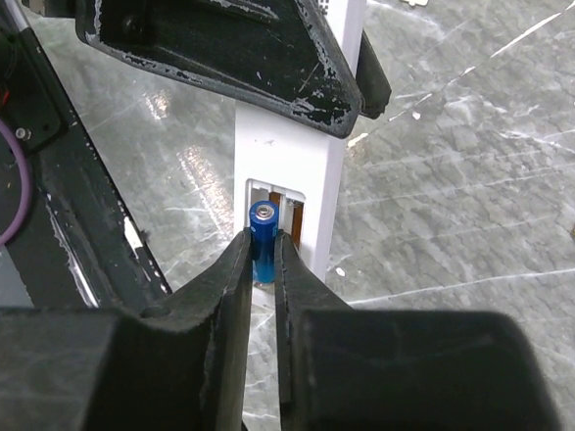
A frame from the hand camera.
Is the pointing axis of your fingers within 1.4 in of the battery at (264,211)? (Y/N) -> Y.
